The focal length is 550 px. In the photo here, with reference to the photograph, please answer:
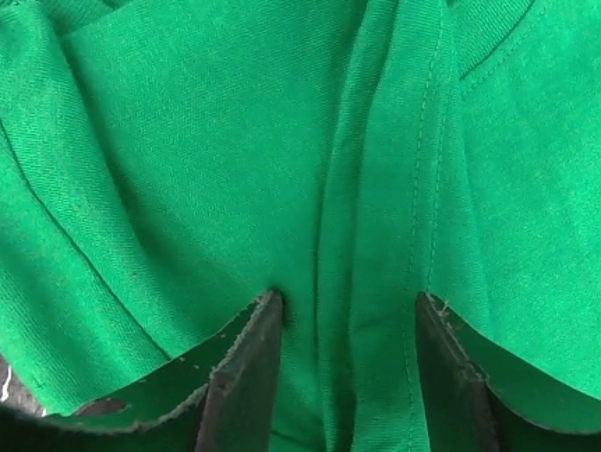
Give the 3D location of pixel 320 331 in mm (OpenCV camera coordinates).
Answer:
(6, 28, 148)

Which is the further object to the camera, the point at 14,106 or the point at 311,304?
the point at 311,304

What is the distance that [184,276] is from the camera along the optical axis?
0.467 feet

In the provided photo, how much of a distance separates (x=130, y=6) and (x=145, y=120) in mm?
27

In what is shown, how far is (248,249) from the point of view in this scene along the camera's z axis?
14.6cm

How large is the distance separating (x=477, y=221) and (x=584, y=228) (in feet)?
0.122

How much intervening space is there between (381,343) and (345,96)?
0.066 metres

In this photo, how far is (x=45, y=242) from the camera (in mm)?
131

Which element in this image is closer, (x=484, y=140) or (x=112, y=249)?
(x=112, y=249)

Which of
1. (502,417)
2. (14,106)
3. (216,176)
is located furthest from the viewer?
(216,176)

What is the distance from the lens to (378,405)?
5.66 inches

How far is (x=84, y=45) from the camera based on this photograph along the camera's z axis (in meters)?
0.133

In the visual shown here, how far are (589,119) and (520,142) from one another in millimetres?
24

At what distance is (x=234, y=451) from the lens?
91 mm

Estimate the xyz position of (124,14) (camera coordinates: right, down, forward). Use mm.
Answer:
(-41, -50, 133)

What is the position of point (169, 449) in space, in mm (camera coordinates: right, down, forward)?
(-14, 24, 61)

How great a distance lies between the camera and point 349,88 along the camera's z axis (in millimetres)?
141

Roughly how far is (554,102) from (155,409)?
5.47 inches

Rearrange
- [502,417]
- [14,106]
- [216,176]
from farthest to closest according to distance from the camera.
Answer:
[216,176], [14,106], [502,417]

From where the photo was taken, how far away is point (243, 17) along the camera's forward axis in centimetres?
13.6

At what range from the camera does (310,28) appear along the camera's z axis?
0.139 m
